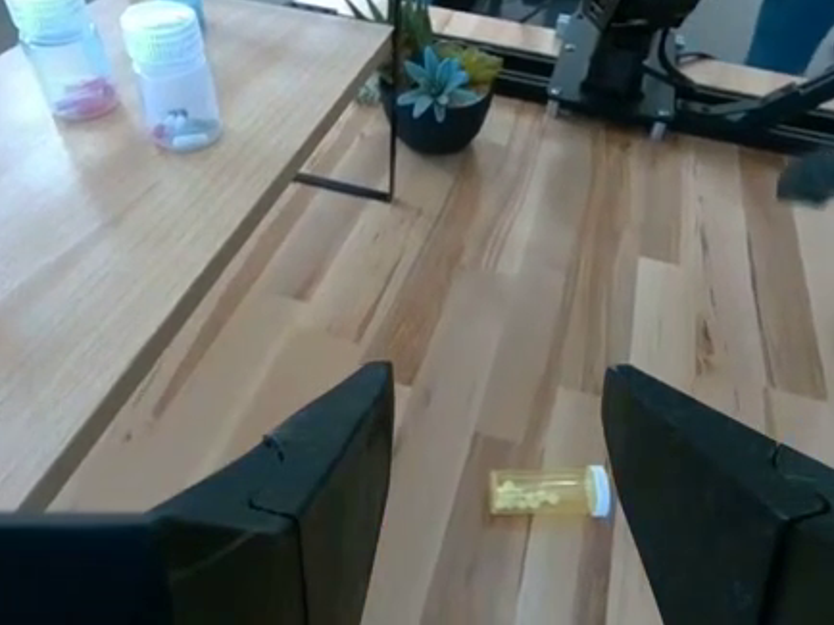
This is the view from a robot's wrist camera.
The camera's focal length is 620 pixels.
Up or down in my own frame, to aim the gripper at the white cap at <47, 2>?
up
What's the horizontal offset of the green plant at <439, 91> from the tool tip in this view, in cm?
left 2.4
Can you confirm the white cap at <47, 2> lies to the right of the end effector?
No
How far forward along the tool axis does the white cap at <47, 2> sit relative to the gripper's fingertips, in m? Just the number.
0.215
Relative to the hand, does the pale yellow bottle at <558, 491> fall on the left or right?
right
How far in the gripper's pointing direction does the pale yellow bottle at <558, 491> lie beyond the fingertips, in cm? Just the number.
19.8
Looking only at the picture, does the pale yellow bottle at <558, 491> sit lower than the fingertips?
Yes
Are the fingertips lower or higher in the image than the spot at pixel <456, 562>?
Higher
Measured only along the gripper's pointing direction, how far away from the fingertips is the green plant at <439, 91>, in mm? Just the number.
433
